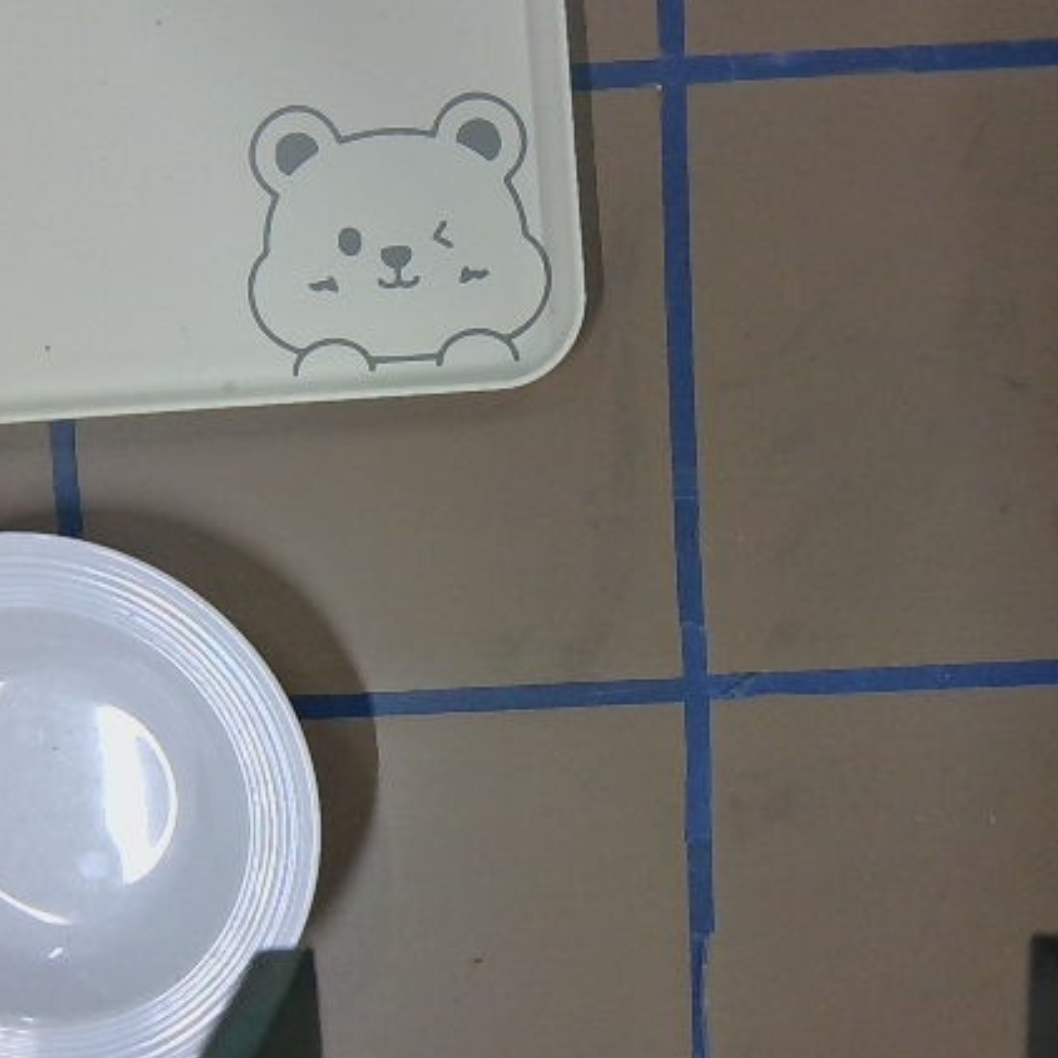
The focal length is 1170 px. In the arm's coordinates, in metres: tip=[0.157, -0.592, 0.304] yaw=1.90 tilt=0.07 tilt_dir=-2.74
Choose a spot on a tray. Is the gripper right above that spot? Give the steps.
Tray: pixel (126, 176)
Going straight down, the gripper lands at: (616, 661)
Offset right in the image ≈ -0.183 m
Offset up in the image ≈ 0.192 m
Image right, in the arm's axes = (cos(yaw), sin(yaw)) = (cos(1.90), sin(1.90)) = (-0.323, 0.946)
Image up, in the arm's axes = (-sin(yaw), cos(yaw)) = (-0.946, -0.323)
Move = offset right · image right + offset up · image up = -0.183 · (-0.323, 0.946) + 0.192 · (-0.946, -0.323) = (-0.123, -0.235) m
Target = tip + move = (0.157, -0.592) + (-0.123, -0.235) = (0.034, -0.827) m
Length of the move = √((-0.123)² + (-0.235)²) = 0.265 m
Lined up (within 0.02 m)? 0.265 ≥ 0.02, so no
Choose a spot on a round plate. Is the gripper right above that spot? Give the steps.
Round plate: pixel (48, 790)
Going straight down, the gripper lands at: (616, 661)
Offset right in the image ≈ -0.231 m
Offset up in the image ≈ -0.047 m
Image right, in the arm's axes = (cos(yaw), sin(yaw)) = (cos(1.90), sin(1.90)) = (-0.323, 0.946)
Image up, in the arm's axes = (-sin(yaw), cos(yaw)) = (-0.946, -0.323)
Move = offset right · image right + offset up · image up = -0.231 · (-0.323, 0.946) + (-0.047) · (-0.946, -0.323) = (0.119, -0.203) m
Target = tip + move = (0.157, -0.592) + (0.119, -0.203) = (0.276, -0.795) m
Length of the move = √(0.119² + (-0.203)²) = 0.235 m
Lined up (within 0.02 m)? 0.235 ≥ 0.02, so no
